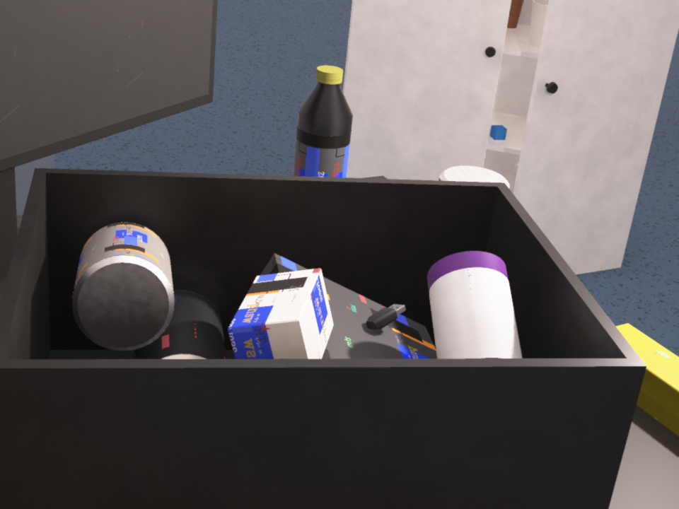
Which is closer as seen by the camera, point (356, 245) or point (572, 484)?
point (572, 484)

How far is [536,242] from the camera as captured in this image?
823mm

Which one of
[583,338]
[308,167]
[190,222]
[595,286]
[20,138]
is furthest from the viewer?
[595,286]

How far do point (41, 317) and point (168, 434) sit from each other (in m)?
0.247

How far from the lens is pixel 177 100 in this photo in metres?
1.132

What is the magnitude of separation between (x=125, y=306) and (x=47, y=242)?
14.1 centimetres

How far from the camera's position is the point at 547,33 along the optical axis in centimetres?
242.1

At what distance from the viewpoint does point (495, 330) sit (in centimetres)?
74.6

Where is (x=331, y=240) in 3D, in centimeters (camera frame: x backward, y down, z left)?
(-91.2, -1.3, 0.7)

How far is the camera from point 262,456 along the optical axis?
64.4cm

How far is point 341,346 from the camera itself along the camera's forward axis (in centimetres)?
76.3

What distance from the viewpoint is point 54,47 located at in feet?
3.142

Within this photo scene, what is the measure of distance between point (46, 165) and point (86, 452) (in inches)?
87.50

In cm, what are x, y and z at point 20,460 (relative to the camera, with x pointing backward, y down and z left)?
(-61.7, 12.1, 18.8)

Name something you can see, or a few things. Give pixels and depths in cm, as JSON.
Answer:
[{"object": "bottle", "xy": [324, 128], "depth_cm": 118.7}, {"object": "box", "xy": [283, 317], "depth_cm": 66.6}]

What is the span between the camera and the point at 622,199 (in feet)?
9.103

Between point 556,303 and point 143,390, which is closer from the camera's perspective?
point 143,390

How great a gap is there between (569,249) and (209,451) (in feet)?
7.357
